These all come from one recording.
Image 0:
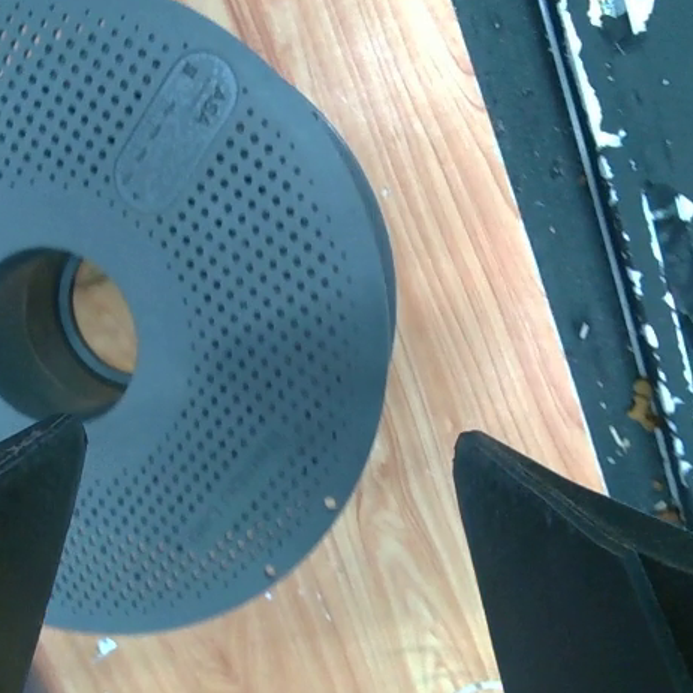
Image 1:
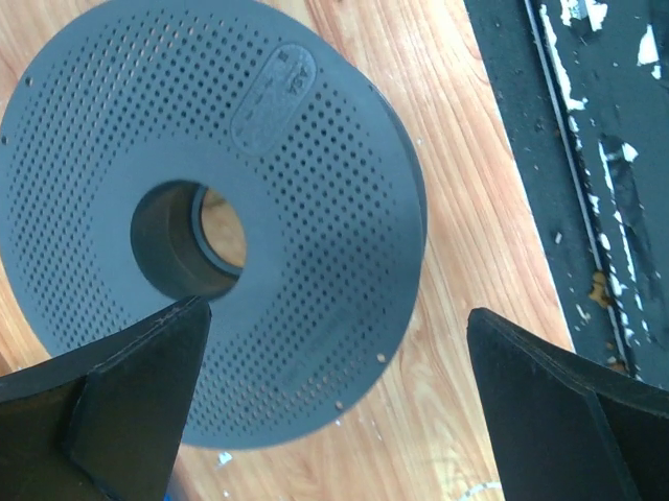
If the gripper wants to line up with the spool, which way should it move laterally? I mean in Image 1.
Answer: left
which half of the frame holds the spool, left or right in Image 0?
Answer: left
